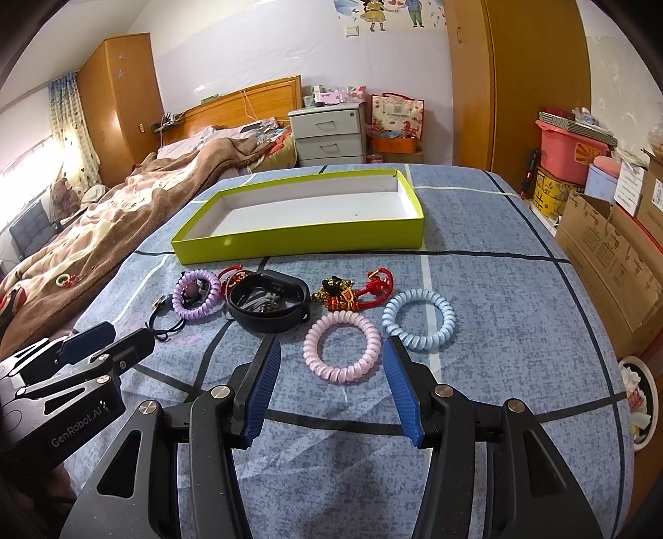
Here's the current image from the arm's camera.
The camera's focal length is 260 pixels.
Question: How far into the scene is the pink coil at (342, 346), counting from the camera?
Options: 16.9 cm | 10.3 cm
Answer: 16.9 cm

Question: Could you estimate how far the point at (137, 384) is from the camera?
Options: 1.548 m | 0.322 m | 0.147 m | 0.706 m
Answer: 0.147 m

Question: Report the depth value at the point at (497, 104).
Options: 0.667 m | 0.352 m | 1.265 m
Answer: 0.667 m

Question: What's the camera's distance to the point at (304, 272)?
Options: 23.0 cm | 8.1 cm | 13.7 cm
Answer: 23.0 cm

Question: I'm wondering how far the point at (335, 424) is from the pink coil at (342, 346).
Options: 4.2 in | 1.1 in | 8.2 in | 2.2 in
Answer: 2.2 in

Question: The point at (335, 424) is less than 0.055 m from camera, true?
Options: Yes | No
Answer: No

